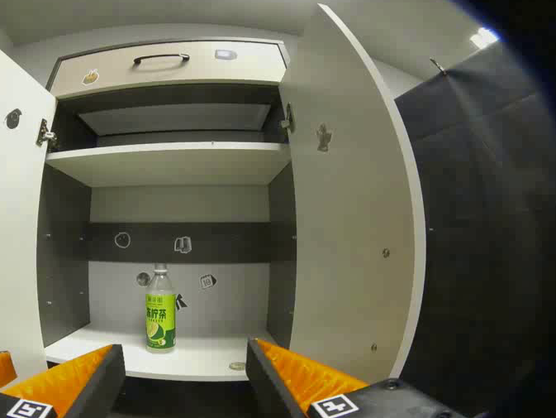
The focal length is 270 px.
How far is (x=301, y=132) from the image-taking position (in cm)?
41.7

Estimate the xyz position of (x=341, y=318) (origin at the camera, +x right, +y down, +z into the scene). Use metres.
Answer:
(0.087, 0.141, 0.291)

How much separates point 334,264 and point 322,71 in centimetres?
27.9

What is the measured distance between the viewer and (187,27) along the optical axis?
4.196ft

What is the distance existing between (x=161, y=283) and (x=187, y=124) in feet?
1.55

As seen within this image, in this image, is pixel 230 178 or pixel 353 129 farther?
pixel 230 178

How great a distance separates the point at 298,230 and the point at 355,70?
301mm

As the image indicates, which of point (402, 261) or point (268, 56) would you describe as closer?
point (402, 261)

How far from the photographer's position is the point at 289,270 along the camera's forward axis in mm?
541

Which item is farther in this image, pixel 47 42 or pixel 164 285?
pixel 47 42

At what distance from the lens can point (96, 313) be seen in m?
0.54

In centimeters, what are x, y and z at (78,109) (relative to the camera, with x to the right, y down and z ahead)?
(-43.2, -28.2, 44.4)

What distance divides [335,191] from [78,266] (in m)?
0.61

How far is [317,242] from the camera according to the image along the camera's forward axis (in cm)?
38.0

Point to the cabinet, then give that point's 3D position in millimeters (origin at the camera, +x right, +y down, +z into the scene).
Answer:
(178, 163), at (-196, -108, 503)

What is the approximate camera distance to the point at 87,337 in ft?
1.38

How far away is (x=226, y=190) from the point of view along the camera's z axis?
28.39 inches

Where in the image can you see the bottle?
(160, 320)

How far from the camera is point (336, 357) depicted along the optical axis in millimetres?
276
